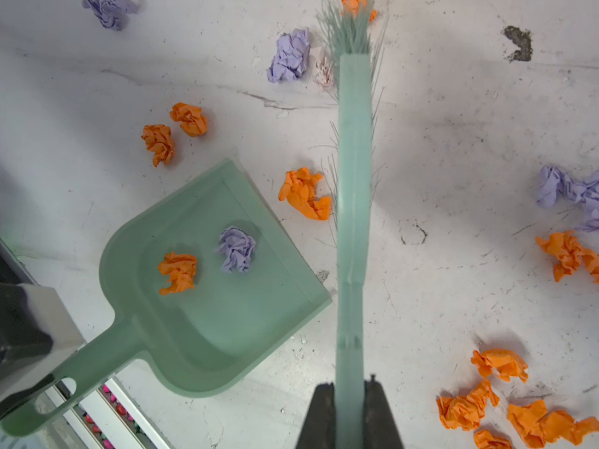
Compute the depth of the spot at [99, 414] in camera coordinates. Report lengths in mm. Roughly is fine. -> ~316 mm
Which is the more faraway one, the spot at [415, 318] or the spot at [23, 97]? -> The spot at [23, 97]
What is the direct line distance between the spot at [550, 84] and the spot at [99, 414], in mm? Roughly is fine. -> ~473 mm
Which is farther out, the table near [483, 121] or the brush near [354, 169]? -> The table
